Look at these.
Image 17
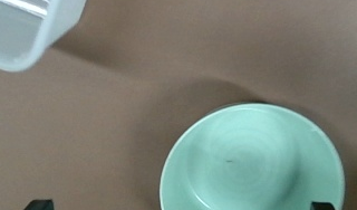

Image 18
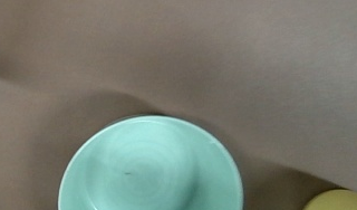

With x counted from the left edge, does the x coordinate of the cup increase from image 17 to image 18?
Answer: No.
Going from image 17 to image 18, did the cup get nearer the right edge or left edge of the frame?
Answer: Left edge.
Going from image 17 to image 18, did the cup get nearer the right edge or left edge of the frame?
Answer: Left edge.
